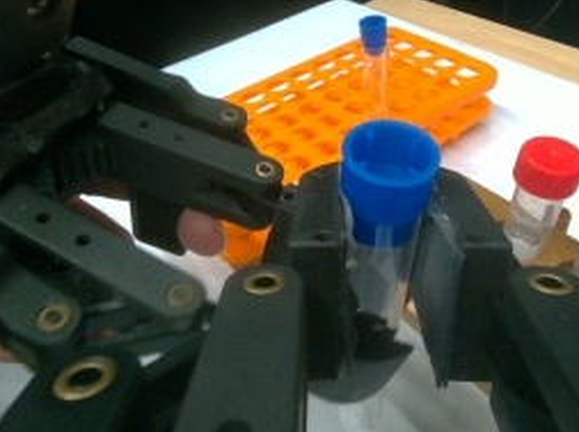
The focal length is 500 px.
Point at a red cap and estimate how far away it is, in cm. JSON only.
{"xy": [550, 163], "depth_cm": 15.6}
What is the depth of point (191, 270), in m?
0.310
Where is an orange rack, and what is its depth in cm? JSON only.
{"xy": [303, 106], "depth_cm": 35.7}
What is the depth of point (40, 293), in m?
0.092
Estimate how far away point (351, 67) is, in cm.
39.4
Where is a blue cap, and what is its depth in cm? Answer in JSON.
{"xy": [392, 152], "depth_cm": 7.8}
